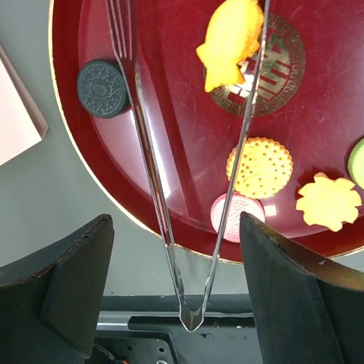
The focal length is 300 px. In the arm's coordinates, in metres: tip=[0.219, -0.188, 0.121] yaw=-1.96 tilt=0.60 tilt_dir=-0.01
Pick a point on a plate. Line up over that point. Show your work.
Plate: at (351, 84)
Spot straight below the gripper: (207, 167)
Error right in the image ~ 0.096 m
Error up in the image ~ 0.065 m
Image right, in the arm's axes = (cos(yaw), sin(yaw)) = (cos(-1.96), sin(-1.96)) = (-0.379, -0.925)
Image up, in the arm's axes = (-sin(yaw), cos(yaw)) = (0.925, -0.379)
Move = error right * image right + error up * image up = 0.096 * (-0.379, -0.925) + 0.065 * (0.925, -0.379) = (0.024, -0.113) m
Goal = tip + move = (0.219, -0.188) + (0.024, -0.113) = (0.243, -0.301) m
Length of the move = sqrt(0.024**2 + (-0.113)**2) = 0.116 m
Lined up before moving (within 0.02 m)? 0.116 >= 0.02, so no
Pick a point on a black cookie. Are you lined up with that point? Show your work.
Black cookie: at (103, 88)
Spot straight below the gripper: (207, 167)
Error right in the image ~ -0.082 m
Error up in the image ~ 0.064 m
Image right, in the arm's axes = (cos(yaw), sin(yaw)) = (cos(-1.96), sin(-1.96)) = (-0.379, -0.925)
Image up, in the arm's axes = (-sin(yaw), cos(yaw)) = (0.925, -0.379)
Move = error right * image right + error up * image up = -0.082 * (-0.379, -0.925) + 0.064 * (0.925, -0.379) = (0.090, 0.052) m
Goal = tip + move = (0.219, -0.188) + (0.090, 0.052) = (0.309, -0.136) m
Length of the move = sqrt(0.090**2 + 0.052**2) = 0.104 m
Lined up (within 0.02 m)? 0.104 >= 0.02, so no
